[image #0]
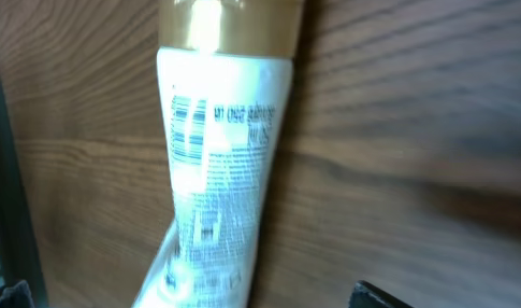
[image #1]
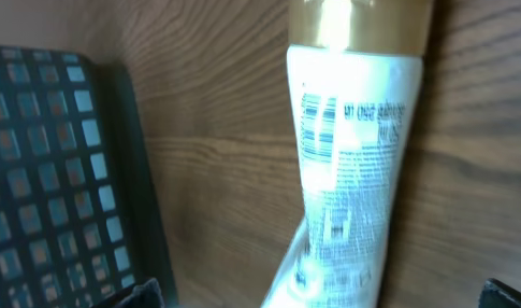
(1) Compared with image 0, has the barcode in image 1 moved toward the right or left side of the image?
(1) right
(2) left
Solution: 1
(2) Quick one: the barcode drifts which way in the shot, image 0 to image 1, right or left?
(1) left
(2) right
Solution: 2
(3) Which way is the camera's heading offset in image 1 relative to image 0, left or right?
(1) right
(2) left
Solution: 2
